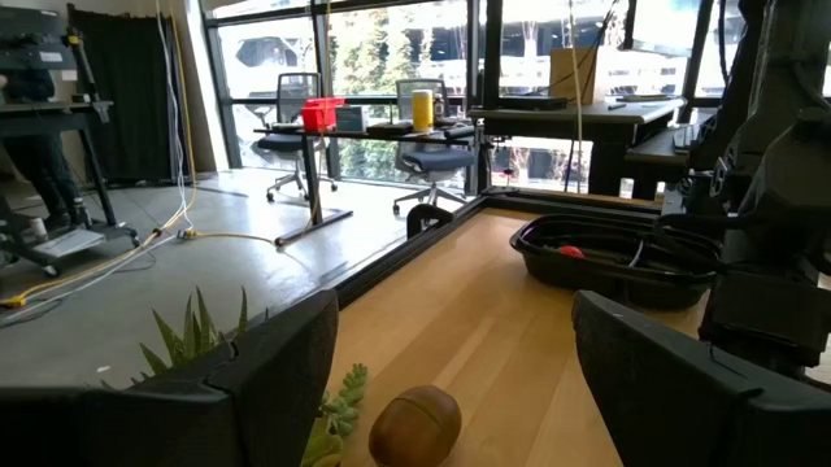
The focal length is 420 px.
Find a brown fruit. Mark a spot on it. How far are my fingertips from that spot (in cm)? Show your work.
Where the fingertips would meet: at (458, 310), depth ≈ 11.0 cm
Brown fruit: at (413, 435), depth ≈ 25.5 cm
Forward = object depth - fingertip depth = 25.5 - 11.0 = 14.5 cm
Right of the fingertips ≈ -1.4 cm
Down from the fingertips ≈ 10.2 cm
Total distance = √(forward² + right² + down²) = √(14.5² + (-1.4)² + 10.2²) = 17.8 cm
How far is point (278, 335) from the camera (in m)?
0.08
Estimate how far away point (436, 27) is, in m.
3.08
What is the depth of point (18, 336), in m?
1.76
